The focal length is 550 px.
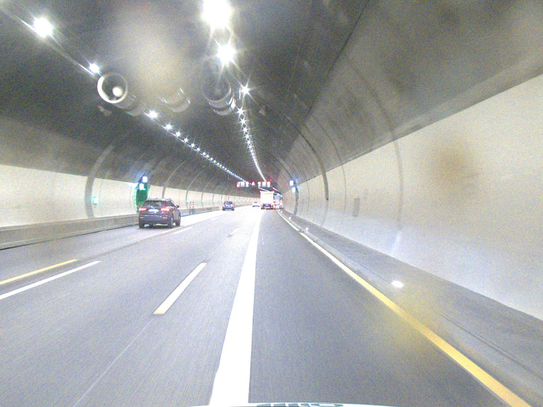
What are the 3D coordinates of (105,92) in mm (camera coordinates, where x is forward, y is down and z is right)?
(27632, -5345, -8406)

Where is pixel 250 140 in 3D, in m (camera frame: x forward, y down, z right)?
(55.24, -6.10, -2.12)

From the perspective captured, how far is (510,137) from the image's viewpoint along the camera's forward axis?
27.5 feet

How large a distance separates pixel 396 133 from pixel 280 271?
492 centimetres

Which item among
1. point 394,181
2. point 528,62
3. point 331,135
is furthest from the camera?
point 331,135

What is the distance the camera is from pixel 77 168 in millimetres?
37031

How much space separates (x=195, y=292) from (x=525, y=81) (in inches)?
242

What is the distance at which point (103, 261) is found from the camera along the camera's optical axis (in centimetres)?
1467

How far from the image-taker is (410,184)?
14.1 m

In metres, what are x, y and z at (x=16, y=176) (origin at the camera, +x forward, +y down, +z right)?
(28.65, -1.34, -13.33)

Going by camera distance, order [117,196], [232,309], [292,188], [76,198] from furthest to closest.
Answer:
1. [292,188]
2. [117,196]
3. [76,198]
4. [232,309]

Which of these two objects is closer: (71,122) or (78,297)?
(78,297)

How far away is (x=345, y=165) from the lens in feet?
77.8

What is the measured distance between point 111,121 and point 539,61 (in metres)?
32.1

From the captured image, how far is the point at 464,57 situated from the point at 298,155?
103 ft

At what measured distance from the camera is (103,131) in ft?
119

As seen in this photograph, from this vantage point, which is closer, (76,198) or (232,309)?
(232,309)

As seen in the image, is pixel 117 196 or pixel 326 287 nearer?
pixel 326 287

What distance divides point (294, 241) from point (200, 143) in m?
43.1

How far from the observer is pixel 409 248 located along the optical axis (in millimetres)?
13352

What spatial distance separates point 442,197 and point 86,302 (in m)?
7.32

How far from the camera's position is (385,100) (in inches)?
558

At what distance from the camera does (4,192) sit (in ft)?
90.7
